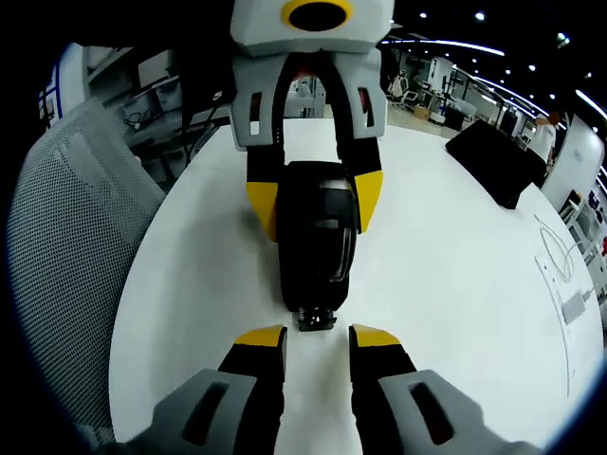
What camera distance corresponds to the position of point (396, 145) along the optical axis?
1.169 feet

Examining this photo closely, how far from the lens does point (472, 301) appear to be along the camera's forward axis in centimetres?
14.2

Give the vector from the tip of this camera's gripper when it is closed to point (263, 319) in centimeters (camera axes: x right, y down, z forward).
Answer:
(-3.9, 0.2, 0.9)

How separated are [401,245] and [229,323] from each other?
0.559 ft

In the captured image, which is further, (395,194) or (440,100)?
(440,100)

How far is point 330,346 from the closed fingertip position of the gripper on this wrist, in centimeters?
2.0

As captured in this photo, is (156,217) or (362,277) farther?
(156,217)

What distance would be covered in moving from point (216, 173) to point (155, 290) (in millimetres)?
185

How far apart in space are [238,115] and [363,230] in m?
0.114

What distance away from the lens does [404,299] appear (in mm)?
149

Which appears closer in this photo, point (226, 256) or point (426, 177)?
point (226, 256)

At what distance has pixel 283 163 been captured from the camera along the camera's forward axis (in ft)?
0.389

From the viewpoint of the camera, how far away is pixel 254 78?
8.7 centimetres

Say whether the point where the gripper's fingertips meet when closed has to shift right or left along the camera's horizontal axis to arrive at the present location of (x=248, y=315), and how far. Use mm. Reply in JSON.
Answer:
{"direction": "left", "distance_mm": 51}

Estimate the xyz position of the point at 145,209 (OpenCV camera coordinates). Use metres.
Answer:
(-0.221, -0.031, 0.200)

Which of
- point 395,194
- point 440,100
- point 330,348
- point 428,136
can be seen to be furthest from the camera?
point 440,100

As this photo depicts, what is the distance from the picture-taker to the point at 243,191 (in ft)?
0.759

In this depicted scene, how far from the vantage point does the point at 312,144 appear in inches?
12.83

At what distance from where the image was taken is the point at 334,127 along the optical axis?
395 millimetres

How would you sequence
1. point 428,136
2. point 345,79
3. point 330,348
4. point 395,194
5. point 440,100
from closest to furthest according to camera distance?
point 345,79 < point 330,348 < point 395,194 < point 428,136 < point 440,100

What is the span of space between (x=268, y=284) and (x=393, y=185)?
0.680 ft

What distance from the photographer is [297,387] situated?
10.3 centimetres

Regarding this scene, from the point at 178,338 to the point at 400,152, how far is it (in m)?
0.424

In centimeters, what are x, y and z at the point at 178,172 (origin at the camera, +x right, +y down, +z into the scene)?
(-91.2, -41.3, 112.4)

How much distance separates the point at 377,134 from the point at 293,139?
0.260 meters

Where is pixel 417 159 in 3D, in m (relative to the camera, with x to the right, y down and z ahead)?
(0.200, -0.138, 0.323)

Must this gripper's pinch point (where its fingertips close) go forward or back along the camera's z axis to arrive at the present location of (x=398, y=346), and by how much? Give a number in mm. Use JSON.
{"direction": "back", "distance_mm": 49}
